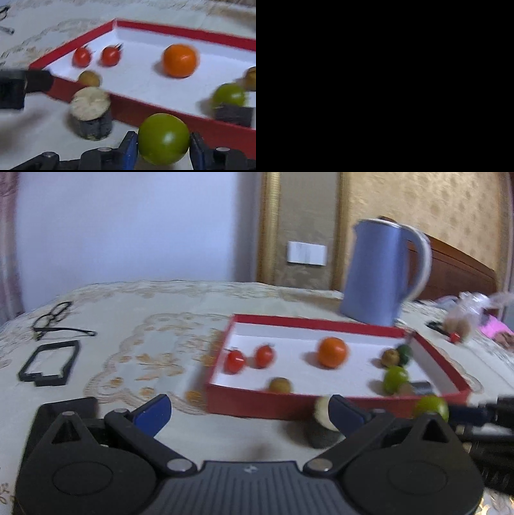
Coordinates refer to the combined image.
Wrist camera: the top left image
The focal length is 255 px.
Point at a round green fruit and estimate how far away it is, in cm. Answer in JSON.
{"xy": [163, 138], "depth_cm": 13.2}
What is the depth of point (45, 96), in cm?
26.5
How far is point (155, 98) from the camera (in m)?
0.269
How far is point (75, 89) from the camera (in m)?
0.234
